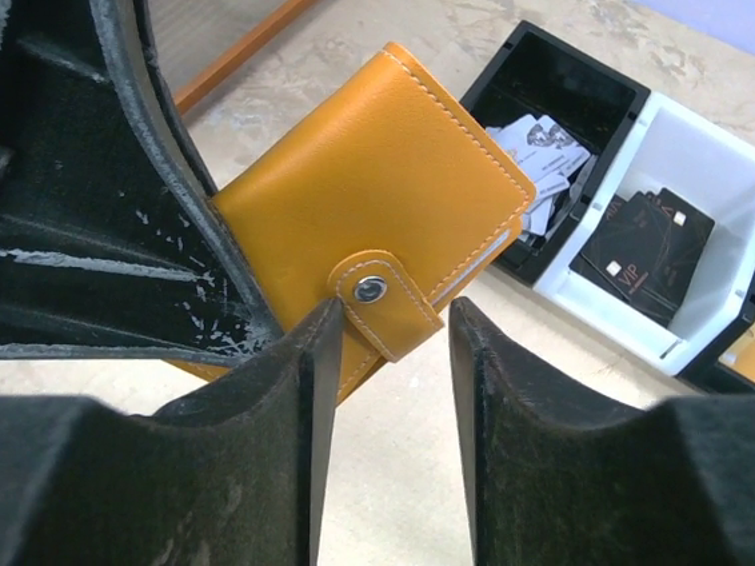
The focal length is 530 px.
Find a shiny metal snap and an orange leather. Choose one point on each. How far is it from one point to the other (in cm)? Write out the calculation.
Shiny metal snap: at (370, 289), depth: about 14.3 cm
Orange leather: at (387, 186), depth: about 13.3 cm
Offset in the image plane: about 2.7 cm
Depth offset = 14.3 - 13.3 = 1.0 cm
Total distance = sqrt(offset in the image plane^2 + depth offset^2) = sqrt(2.7^2 + 1.0^2) = 2.9 cm
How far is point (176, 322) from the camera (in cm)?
13.1
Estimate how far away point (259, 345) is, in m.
0.141
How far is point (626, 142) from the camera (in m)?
0.393
